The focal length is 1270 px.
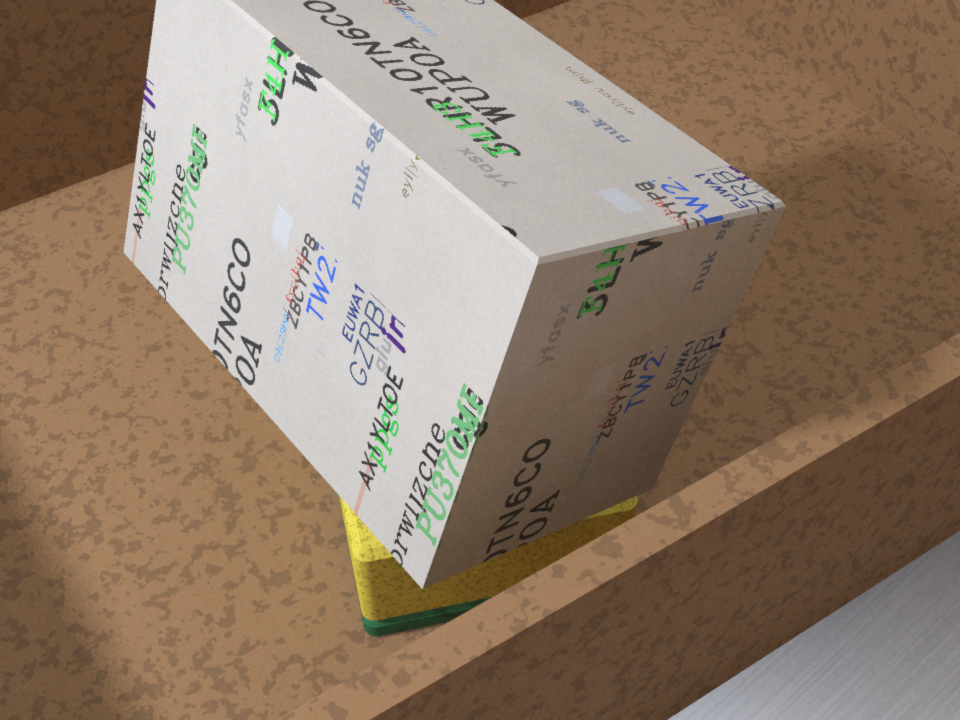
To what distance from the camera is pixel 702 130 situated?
427mm

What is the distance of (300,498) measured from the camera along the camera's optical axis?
324 millimetres

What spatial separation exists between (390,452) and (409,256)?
4.0cm

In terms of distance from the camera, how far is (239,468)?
13.02 inches

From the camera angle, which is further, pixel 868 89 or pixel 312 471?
pixel 868 89

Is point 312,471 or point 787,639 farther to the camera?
point 312,471

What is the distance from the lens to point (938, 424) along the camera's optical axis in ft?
0.865

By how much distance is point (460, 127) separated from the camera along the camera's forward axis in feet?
0.750

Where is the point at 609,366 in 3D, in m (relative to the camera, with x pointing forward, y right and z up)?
(0.235, 0.024, -0.001)

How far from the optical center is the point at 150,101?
0.907ft

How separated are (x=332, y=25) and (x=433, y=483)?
93 millimetres

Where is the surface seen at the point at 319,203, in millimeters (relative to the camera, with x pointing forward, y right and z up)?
(238, -30, 29)

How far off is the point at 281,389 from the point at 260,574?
66 mm

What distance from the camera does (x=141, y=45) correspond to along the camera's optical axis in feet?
1.292

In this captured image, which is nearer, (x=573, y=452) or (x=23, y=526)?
(x=573, y=452)

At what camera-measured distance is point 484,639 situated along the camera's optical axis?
0.701ft

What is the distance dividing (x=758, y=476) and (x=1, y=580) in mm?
185
